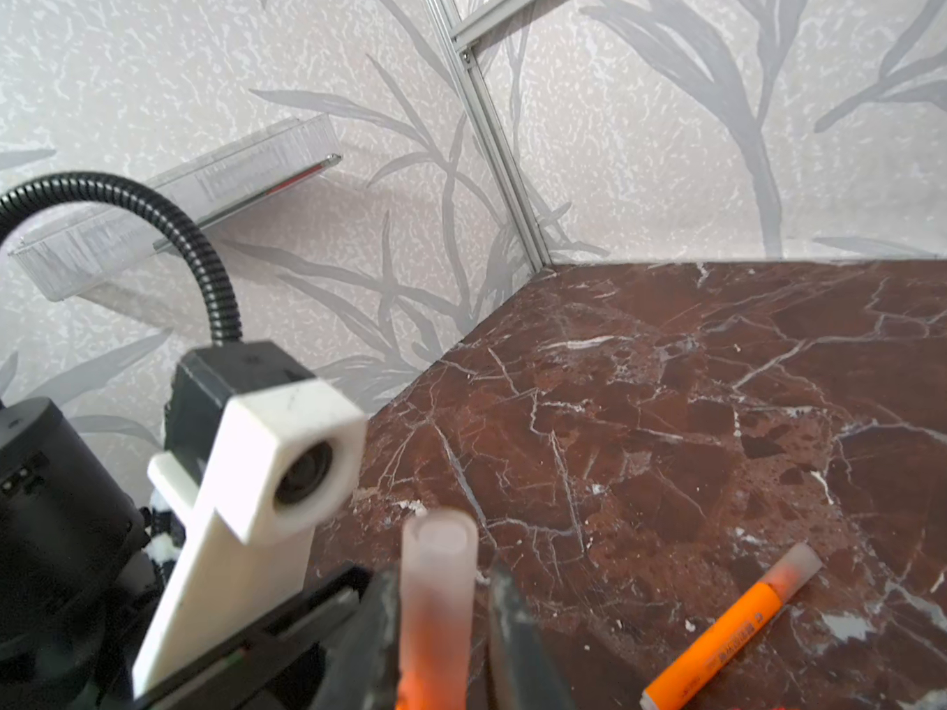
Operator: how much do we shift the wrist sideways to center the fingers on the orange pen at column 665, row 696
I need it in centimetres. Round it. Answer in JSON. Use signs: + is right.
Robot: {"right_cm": 13}
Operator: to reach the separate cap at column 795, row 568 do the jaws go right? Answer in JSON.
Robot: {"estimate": true}
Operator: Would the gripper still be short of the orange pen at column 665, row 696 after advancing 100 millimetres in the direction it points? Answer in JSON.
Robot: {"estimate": false}
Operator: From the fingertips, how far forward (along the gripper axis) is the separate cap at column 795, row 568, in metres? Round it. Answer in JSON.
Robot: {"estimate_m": 0.12}
